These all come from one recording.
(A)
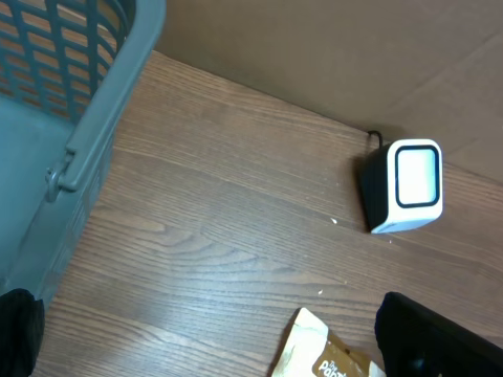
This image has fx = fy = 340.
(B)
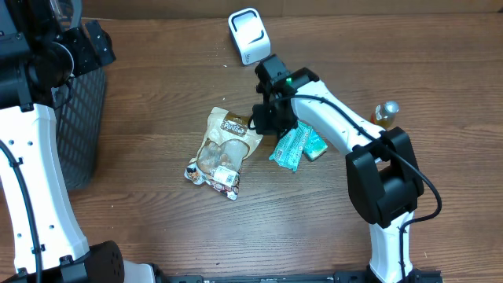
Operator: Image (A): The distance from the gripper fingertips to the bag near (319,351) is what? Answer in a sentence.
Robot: The bag near (319,351) is 419 mm away.
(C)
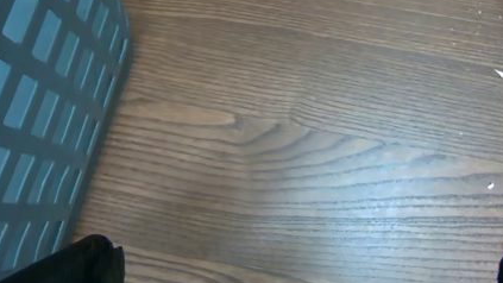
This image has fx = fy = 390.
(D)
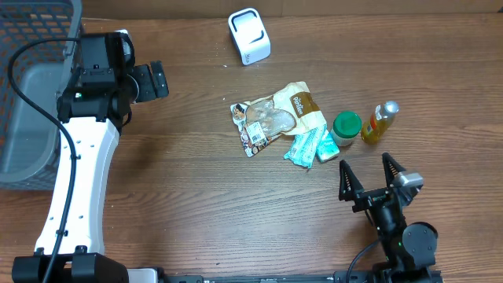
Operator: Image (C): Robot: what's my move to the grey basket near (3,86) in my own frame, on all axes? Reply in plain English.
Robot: Approximately 134 mm to the left, 11 mm up and 91 mm forward.
